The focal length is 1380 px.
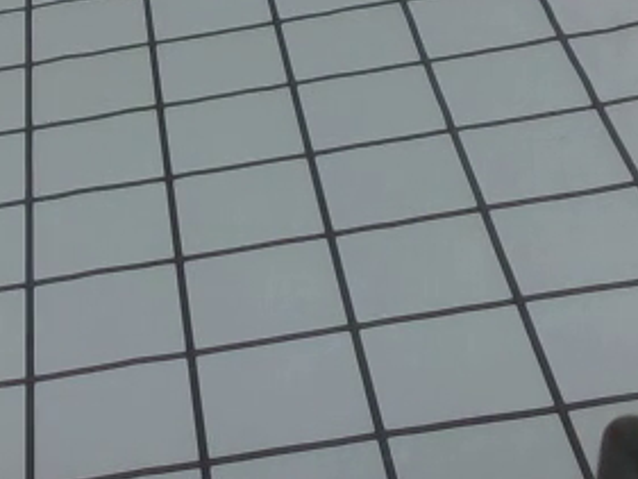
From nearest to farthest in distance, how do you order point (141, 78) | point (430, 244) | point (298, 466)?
point (298, 466)
point (430, 244)
point (141, 78)

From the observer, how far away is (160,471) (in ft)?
1.33

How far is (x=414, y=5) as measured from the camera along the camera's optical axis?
575 mm

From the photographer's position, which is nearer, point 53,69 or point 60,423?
point 60,423

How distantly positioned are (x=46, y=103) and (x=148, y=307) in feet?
0.42

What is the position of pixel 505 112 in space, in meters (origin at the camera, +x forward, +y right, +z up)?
(0.519, 0.068, 0.047)

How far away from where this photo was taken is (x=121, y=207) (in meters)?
0.49

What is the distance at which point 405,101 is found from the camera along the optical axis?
52.8 cm

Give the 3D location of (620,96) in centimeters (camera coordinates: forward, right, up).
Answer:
(52.0, 11.0, 5.3)

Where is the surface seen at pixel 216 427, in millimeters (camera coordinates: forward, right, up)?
(418, -31, -57)

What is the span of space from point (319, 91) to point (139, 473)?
189mm

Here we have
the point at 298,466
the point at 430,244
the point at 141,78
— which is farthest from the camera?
the point at 141,78

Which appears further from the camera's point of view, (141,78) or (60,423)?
(141,78)

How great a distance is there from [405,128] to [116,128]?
11.1 cm

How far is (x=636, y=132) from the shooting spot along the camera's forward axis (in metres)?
0.50

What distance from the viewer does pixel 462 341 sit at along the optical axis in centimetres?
43.7

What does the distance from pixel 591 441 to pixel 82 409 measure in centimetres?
15.0

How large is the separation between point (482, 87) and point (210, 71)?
0.11 m

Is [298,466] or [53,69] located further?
[53,69]

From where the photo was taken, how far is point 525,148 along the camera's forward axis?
1.649ft

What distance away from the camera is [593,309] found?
44.4 centimetres

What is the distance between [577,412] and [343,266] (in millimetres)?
92

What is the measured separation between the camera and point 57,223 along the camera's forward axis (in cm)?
49.0
